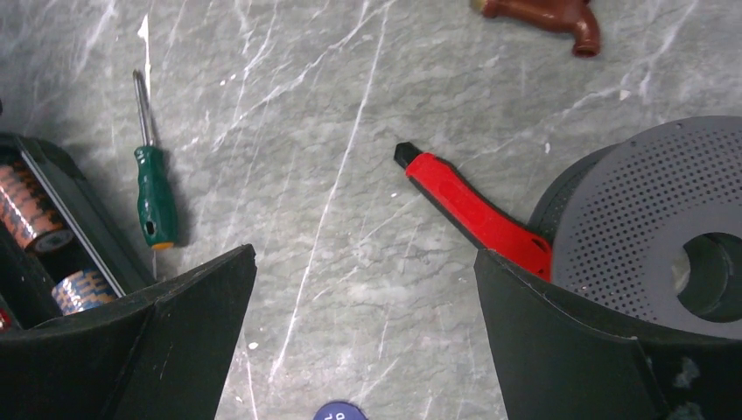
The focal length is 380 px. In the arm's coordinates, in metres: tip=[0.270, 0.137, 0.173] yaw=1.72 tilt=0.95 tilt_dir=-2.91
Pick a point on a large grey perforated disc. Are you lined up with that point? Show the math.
Large grey perforated disc: pixel (655, 219)
Going straight down, the gripper lands at: (395, 246)
Error right in the image: about 0.167 m
Error up in the image: about 0.018 m
Image right, in the arm's axes = (cos(yaw), sin(yaw)) = (cos(1.72), sin(1.72)) = (-0.149, 0.989)
Image up, in the arm's axes = (-sin(yaw), cos(yaw)) = (-0.989, -0.149)
Move = error right * image right + error up * image up = 0.167 * (-0.149, 0.989) + 0.018 * (-0.989, -0.149) = (-0.043, 0.162) m
Goal = tip + move = (0.270, 0.137) + (-0.043, 0.162) = (0.227, 0.299) m
Length of the move = sqrt((-0.043)^2 + 0.162^2) = 0.168 m
Lined up (within 0.02 m)? 0.168 >= 0.02, so no
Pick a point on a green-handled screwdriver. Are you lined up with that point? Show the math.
Green-handled screwdriver: pixel (157, 197)
Going straight down, the gripper lands at: (395, 246)
Error right in the image: about -0.192 m
Error up in the image: about 0.039 m
Image right, in the arm's axes = (cos(yaw), sin(yaw)) = (cos(1.72), sin(1.72)) = (-0.149, 0.989)
Image up, in the arm's axes = (-sin(yaw), cos(yaw)) = (-0.989, -0.149)
Move = error right * image right + error up * image up = -0.192 * (-0.149, 0.989) + 0.039 * (-0.989, -0.149) = (-0.010, -0.196) m
Goal = tip + move = (0.270, 0.137) + (-0.010, -0.196) = (0.260, -0.059) m
Length of the move = sqrt((-0.010)^2 + (-0.196)^2) = 0.196 m
Lined up (within 0.02 m)? 0.196 >= 0.02, so no
